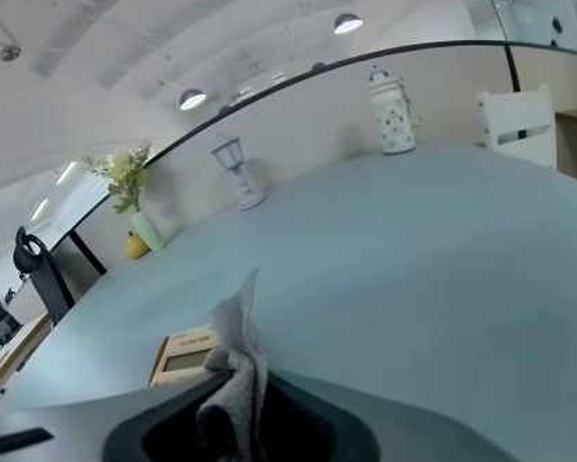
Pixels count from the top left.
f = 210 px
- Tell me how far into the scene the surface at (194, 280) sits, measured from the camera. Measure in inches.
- I'd estimate 11 inches.
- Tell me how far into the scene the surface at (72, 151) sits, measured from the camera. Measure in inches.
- I'd estimate 81 inches.
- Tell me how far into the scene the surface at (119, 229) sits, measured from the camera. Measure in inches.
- I'd estimate 25 inches.
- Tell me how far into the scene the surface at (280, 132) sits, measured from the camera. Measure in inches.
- I'd estimate 22 inches.
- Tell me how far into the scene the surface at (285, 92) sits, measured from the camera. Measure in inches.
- I'd estimate 20 inches.
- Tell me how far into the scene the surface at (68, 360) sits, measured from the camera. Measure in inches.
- I'd estimate 7 inches.
